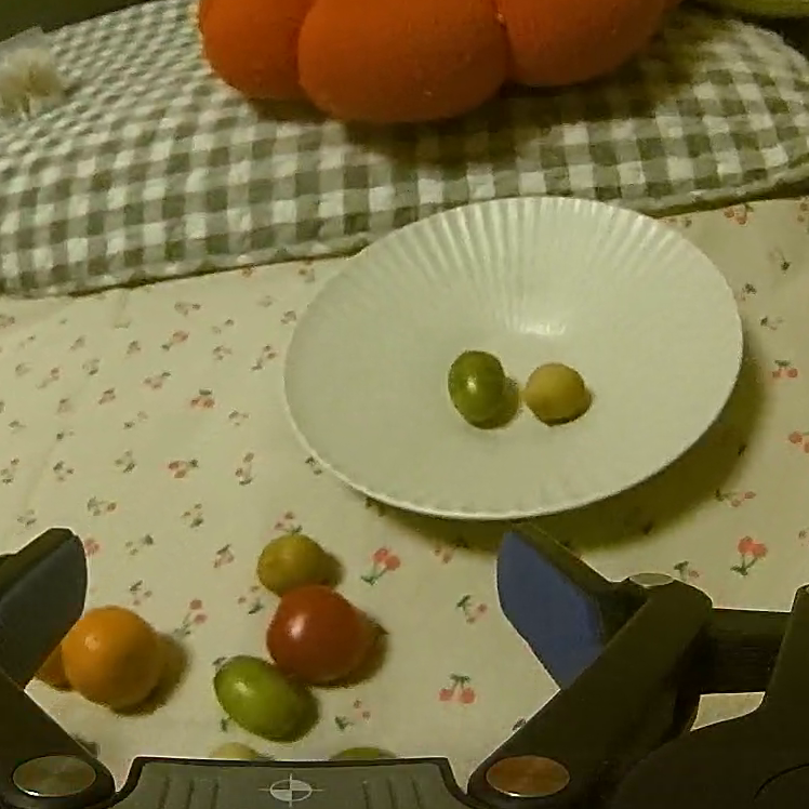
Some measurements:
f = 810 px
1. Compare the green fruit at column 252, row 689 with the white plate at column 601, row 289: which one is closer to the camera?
the green fruit
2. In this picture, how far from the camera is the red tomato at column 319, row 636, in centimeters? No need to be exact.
29 centimeters
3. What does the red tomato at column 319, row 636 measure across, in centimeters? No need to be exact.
4 centimeters
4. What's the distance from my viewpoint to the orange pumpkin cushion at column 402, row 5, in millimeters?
438 millimeters
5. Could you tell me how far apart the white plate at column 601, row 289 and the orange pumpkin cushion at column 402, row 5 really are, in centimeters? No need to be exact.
20 centimeters
